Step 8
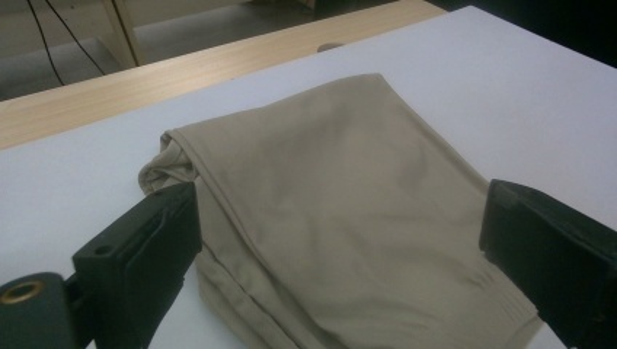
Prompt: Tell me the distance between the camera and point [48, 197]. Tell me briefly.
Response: The depth of point [48, 197] is 201 mm.

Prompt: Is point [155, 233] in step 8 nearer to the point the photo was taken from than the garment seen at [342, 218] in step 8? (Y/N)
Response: Y

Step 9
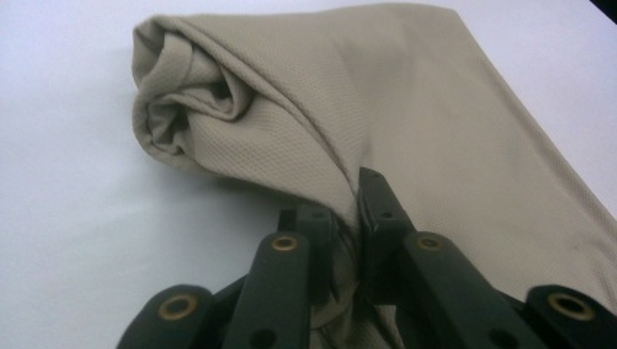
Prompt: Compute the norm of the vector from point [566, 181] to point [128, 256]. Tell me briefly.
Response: From point [566, 181] to point [128, 256] it is 204 mm.

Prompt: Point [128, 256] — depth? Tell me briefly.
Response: The camera is separated from point [128, 256] by 99 mm.

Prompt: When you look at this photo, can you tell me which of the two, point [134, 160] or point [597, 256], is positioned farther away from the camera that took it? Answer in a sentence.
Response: Depth comparison of point [134, 160] and point [597, 256]: the farther is point [597, 256].

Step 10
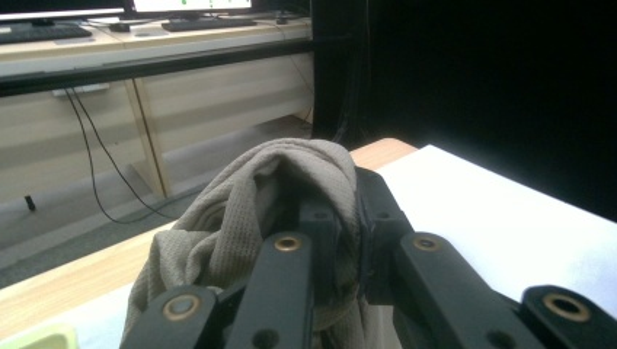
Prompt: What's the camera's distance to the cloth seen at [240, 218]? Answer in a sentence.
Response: Seen from the camera, the cloth seen at [240, 218] lies at a depth of 86 mm.

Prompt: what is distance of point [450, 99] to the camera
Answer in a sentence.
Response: Seen from the camera, point [450, 99] lies at a depth of 1182 mm.

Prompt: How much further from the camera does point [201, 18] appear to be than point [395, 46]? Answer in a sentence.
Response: Subtracting the depth of point [395, 46] from that of point [201, 18] gives 212 mm.

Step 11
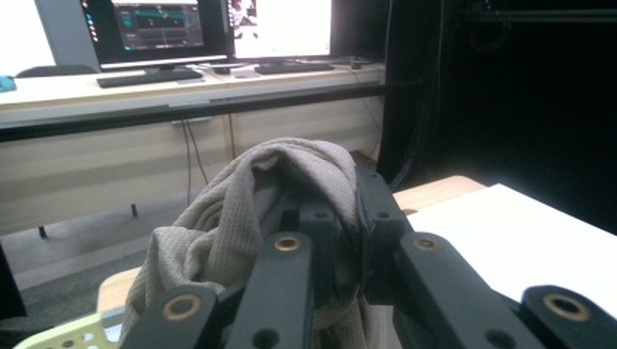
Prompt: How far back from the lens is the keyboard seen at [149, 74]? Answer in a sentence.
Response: The photo places the keyboard seen at [149, 74] at a depth of 1458 mm.

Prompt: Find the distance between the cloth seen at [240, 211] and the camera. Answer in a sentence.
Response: Relative to the camera, the cloth seen at [240, 211] sits at a depth of 87 mm.

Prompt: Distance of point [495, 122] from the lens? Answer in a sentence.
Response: Relative to the camera, point [495, 122] sits at a depth of 1308 mm.

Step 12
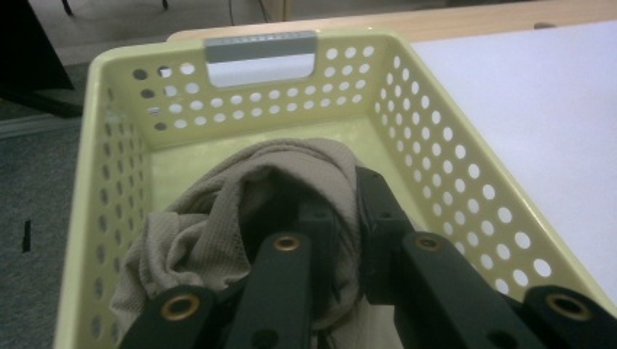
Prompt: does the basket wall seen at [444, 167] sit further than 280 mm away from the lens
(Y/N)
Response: N

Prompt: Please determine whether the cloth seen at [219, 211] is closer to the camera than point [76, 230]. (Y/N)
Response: Y

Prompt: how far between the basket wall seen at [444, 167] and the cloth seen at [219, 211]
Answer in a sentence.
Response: The distance of the basket wall seen at [444, 167] from the cloth seen at [219, 211] is about 165 mm.

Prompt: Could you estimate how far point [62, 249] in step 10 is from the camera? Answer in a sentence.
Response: Looking through the camera, point [62, 249] in step 10 is about 1210 mm away.

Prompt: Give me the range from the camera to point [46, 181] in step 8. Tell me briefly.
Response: The depth of point [46, 181] in step 8 is 209 mm.

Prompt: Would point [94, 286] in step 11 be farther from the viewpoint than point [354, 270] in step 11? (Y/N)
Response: Y

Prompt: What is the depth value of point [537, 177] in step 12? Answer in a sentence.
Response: Point [537, 177] in step 12 lies at roughly 276 mm from the camera.

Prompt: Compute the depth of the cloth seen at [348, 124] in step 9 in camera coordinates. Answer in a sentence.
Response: The estimated depth of the cloth seen at [348, 124] in step 9 from the camera is 96 mm.

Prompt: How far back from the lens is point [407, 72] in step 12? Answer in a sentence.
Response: The photo places point [407, 72] in step 12 at a depth of 230 mm.

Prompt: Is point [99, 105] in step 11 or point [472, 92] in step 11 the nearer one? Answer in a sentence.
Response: Of point [472, 92] in step 11 and point [99, 105] in step 11, the one nearer the lens is point [99, 105] in step 11.

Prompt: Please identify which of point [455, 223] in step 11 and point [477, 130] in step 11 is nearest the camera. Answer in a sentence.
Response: For point [455, 223] in step 11 versus point [477, 130] in step 11, closer to the camera is point [455, 223] in step 11.

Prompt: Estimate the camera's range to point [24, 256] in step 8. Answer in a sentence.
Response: Looking through the camera, point [24, 256] in step 8 is about 175 mm away.

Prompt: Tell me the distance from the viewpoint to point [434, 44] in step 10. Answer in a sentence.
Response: The z-distance from the camera to point [434, 44] in step 10 is 1186 mm.

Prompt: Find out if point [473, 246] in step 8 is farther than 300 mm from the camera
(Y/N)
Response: N

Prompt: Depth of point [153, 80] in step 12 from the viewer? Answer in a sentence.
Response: The z-distance from the camera to point [153, 80] in step 12 is 207 mm.

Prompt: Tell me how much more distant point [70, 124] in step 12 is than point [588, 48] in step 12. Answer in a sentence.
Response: Point [70, 124] in step 12 is more remote from the camera than point [588, 48] in step 12 by 613 mm.

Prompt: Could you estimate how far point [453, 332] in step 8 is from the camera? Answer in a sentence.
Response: Point [453, 332] in step 8 has a depth from the camera of 144 mm.

